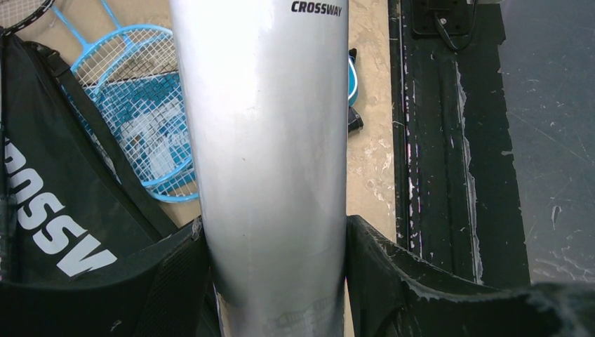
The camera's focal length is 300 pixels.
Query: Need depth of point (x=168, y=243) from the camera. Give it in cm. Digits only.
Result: 10.4
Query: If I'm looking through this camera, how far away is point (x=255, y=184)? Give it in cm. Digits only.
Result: 9.2
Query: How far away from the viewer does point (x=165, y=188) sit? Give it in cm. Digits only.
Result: 34.4
